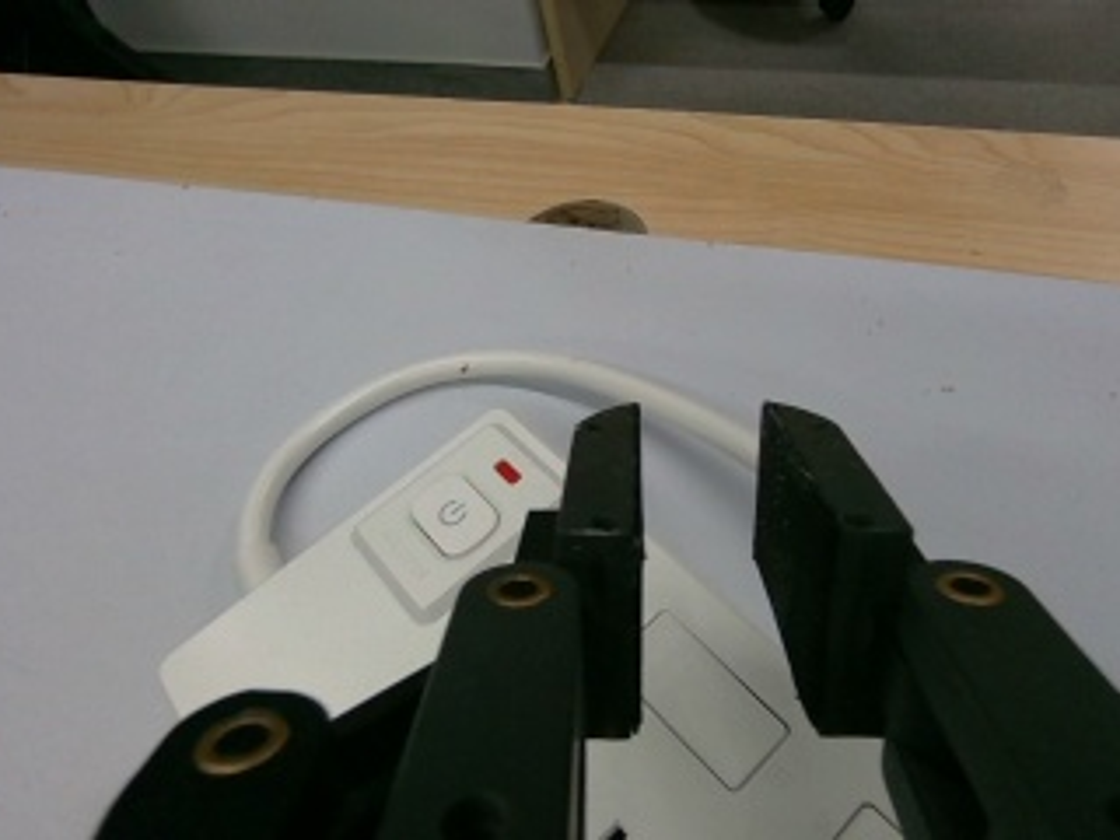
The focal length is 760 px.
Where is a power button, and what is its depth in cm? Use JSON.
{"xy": [453, 516], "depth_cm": 15.1}
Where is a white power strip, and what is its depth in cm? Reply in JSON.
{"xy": [726, 771], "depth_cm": 11.9}
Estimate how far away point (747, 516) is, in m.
0.173
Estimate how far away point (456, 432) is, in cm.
19.7
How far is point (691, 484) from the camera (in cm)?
18.0
